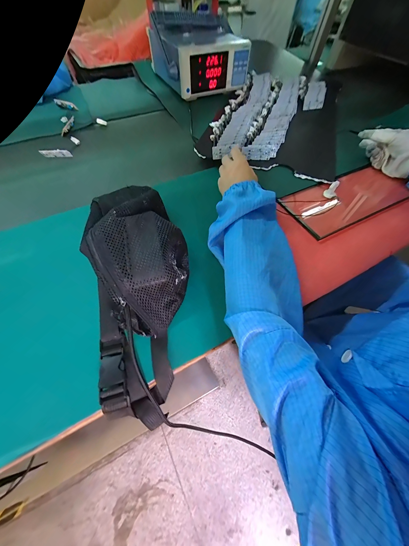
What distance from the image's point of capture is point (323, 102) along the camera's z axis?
1.848ft

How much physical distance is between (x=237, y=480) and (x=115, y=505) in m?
0.450

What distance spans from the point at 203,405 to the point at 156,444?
22.9cm

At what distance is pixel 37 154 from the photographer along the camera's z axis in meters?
0.468

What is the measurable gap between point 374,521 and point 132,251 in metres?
0.296

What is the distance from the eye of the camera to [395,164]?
1.317 feet

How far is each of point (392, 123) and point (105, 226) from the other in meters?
0.942

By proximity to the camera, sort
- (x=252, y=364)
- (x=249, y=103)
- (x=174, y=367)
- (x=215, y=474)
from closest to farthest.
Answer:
(x=252, y=364) < (x=174, y=367) < (x=249, y=103) < (x=215, y=474)

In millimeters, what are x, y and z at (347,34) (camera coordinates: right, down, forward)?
(603, -1009, 810)

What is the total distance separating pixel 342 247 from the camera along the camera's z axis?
1.119 feet

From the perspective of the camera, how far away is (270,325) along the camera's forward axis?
0.701 ft

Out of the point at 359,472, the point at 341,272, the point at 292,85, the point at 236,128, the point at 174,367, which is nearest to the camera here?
the point at 359,472

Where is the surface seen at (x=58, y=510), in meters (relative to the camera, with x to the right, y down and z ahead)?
(-0.527, 0.854, 0.690)

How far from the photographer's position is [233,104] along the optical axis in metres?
0.547

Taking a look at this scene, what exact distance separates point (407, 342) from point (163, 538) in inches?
40.13

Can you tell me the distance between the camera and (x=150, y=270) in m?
0.258

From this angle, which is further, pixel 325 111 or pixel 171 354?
pixel 325 111

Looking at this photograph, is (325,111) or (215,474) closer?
(325,111)

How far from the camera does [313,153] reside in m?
0.611

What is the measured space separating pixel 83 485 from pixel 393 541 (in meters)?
1.060

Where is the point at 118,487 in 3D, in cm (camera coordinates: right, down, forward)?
(-31.9, 79.8, 71.3)

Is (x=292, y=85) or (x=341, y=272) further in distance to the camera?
(x=292, y=85)

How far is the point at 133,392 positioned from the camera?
0.795ft
